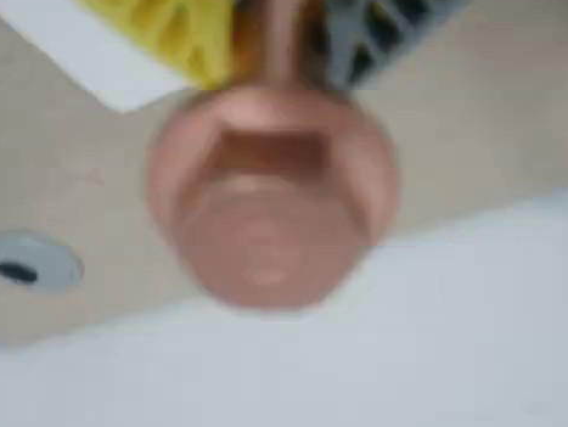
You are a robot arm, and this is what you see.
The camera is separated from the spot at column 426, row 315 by 379mm.
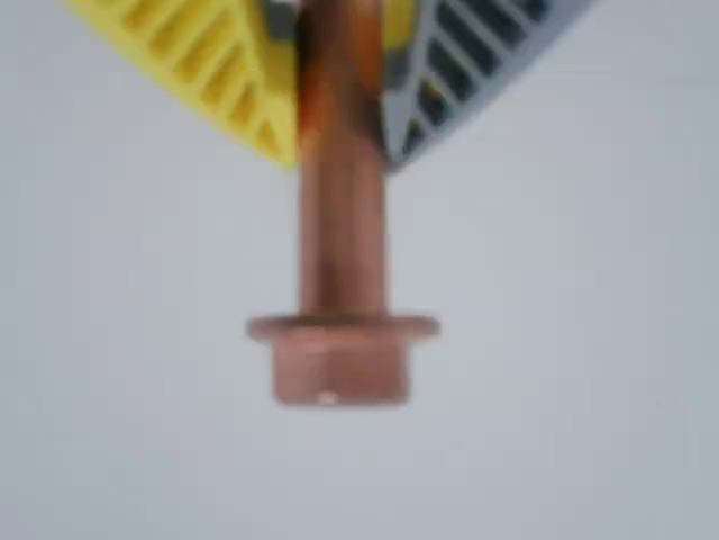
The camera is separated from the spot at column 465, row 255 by 395mm.
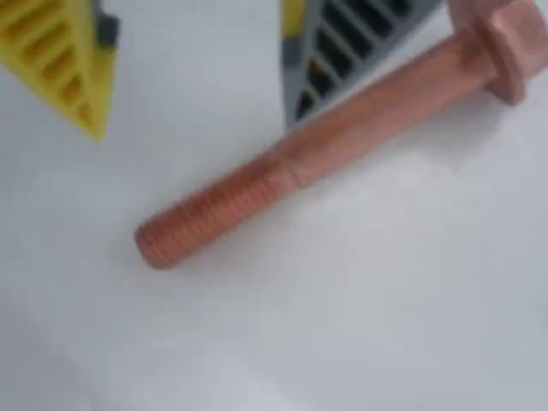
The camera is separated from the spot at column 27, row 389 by 164mm.
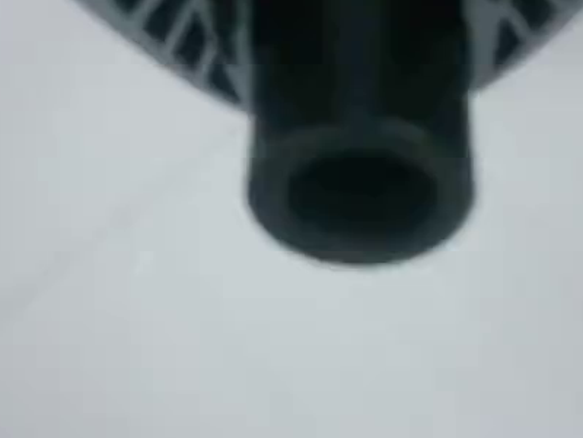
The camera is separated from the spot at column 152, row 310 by 255mm.
